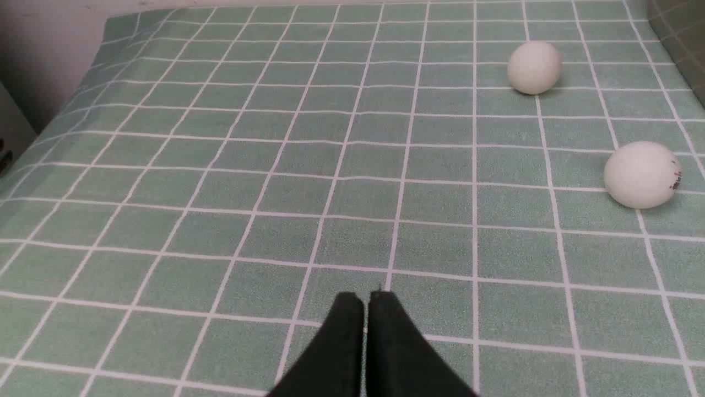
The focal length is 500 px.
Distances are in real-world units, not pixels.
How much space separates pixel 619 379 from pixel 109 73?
0.48 m

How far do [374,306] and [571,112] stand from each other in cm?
32.6

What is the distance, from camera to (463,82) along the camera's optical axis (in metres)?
0.42

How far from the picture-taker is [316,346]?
8.9 centimetres

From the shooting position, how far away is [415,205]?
0.32 metres

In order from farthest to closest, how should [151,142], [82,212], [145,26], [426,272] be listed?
[145,26] → [151,142] → [82,212] → [426,272]

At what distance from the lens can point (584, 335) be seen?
24.7 cm

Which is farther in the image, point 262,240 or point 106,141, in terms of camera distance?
point 106,141

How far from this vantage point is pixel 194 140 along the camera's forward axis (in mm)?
390

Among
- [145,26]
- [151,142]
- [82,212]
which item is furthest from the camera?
[145,26]

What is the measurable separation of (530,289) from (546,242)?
0.04 meters

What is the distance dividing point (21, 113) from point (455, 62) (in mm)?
602

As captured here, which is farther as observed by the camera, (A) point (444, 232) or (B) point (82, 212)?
(B) point (82, 212)

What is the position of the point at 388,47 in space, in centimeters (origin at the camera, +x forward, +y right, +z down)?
(47.0, 3.2, -14.9)

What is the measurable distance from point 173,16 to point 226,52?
11.9cm

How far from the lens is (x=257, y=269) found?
0.963 ft

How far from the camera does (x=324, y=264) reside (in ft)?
0.96

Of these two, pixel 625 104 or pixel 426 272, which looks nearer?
pixel 426 272

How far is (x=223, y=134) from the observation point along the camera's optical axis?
39.2cm

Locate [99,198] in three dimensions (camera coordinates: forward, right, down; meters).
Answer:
(0.350, -0.179, -0.005)

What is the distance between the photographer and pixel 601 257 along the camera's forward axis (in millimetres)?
279

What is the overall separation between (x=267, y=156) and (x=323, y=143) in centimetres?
4.2

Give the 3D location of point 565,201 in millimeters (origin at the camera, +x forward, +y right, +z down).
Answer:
(311, 132, -2)
